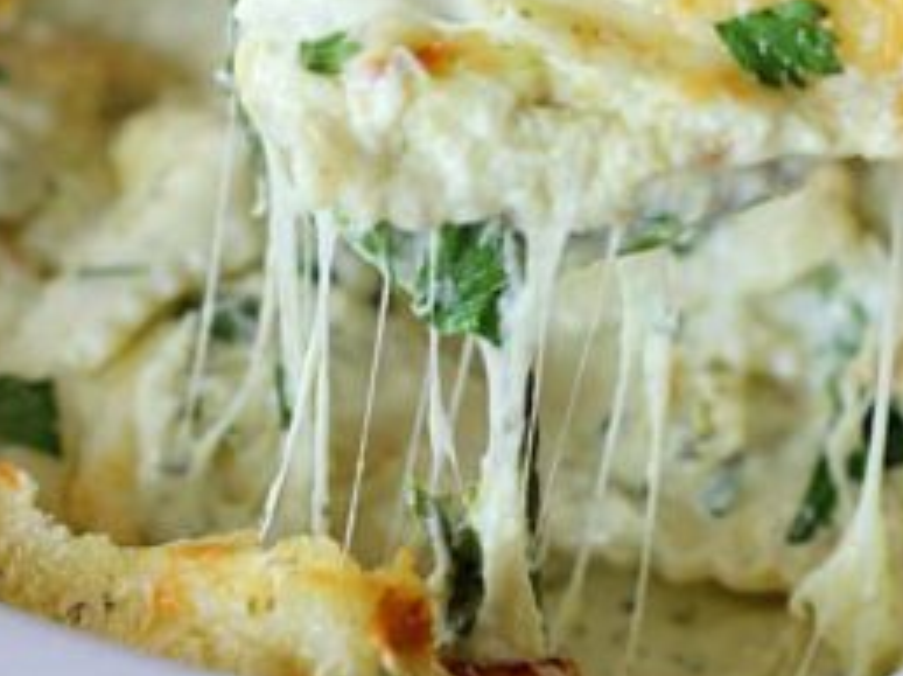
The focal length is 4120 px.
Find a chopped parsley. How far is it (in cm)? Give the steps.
Location: (446, 274)
Edges: (362, 236), (502, 302)
Apparent size = sqrt((502 - 362)^2 + (302 - 236)^2) = 155 px
True size ≈ 1.7 cm
Depth = focal length * true size / apparent size = 4120 * 1.7 / 155 = 45.2 cm
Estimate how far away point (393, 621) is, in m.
0.439
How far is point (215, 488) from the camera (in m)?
0.503
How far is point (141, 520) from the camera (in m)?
0.499
